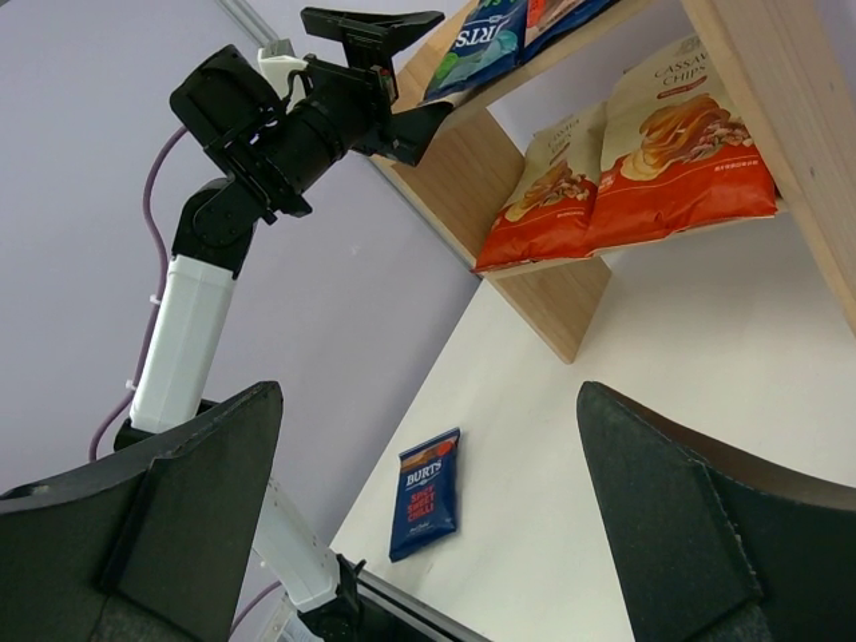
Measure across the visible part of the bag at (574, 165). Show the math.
True size ~ 22.2 cm
Edge pixels: (531, 260), (603, 103)
Size in the image = sqrt((603 - 531)**2 + (260 - 103)**2) = 173 px
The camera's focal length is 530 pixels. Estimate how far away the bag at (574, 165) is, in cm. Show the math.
Depth = focal length * true size / size in the image = 530 * 22.2 / 173 = 68.0 cm
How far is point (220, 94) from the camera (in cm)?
39.4
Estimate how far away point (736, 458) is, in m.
0.090
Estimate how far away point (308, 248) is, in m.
1.025
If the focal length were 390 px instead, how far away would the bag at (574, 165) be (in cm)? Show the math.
Depth = focal length * true size / size in the image = 390 * 22.2 / 173 = 50.0 cm
